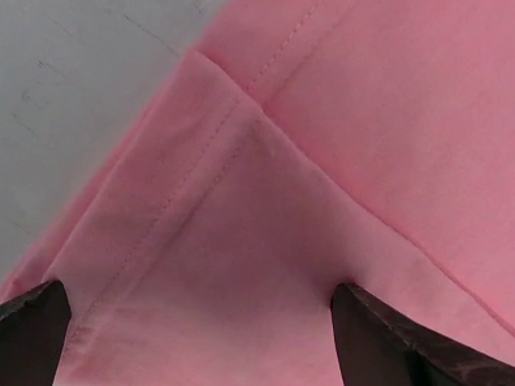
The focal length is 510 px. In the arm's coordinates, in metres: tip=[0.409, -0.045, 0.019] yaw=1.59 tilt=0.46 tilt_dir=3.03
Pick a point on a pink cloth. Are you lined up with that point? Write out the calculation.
Pink cloth: pixel (402, 117)
Spot straight below the gripper: (196, 287)
Error right in the image ≈ 0.053 m
Error up in the image ≈ 0.051 m
Image right, in the arm's axes = (cos(yaw), sin(yaw)) = (cos(1.59), sin(1.59)) = (-0.019, 1.000)
Image up, in the arm's axes = (-sin(yaw), cos(yaw)) = (-1.000, -0.019)
Move = error right * image right + error up * image up = 0.053 * (-0.019, 1.000) + 0.051 * (-1.000, -0.019) = (-0.052, 0.052) m
New position = tip + move = (0.409, -0.045) + (-0.052, 0.052) = (0.357, 0.007) m
Length of the move = sqrt((-0.052)^2 + 0.052^2) = 0.074 m
Lined up (within 0.02 m)? 0.074 >= 0.02, so no
